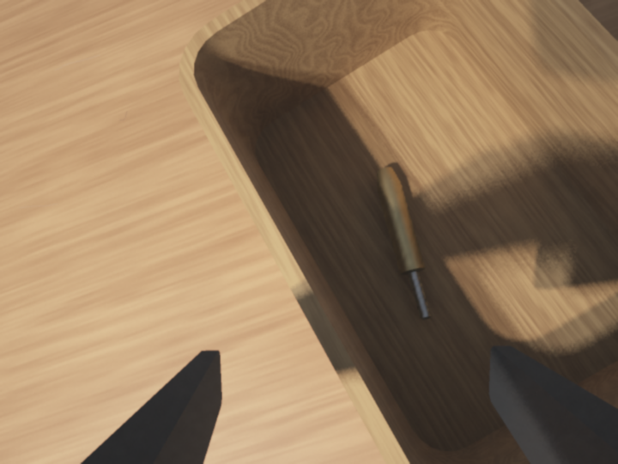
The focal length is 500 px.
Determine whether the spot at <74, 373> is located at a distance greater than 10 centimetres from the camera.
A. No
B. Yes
B
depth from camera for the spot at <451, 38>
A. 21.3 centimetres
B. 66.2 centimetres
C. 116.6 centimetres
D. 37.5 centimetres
A
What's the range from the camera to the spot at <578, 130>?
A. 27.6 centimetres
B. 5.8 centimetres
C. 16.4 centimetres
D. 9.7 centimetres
C
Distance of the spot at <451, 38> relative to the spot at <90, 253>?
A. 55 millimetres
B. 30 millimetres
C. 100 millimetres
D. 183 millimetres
D
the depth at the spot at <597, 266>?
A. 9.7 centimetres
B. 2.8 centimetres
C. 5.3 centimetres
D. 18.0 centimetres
D
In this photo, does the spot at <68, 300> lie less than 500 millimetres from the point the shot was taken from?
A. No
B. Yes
B
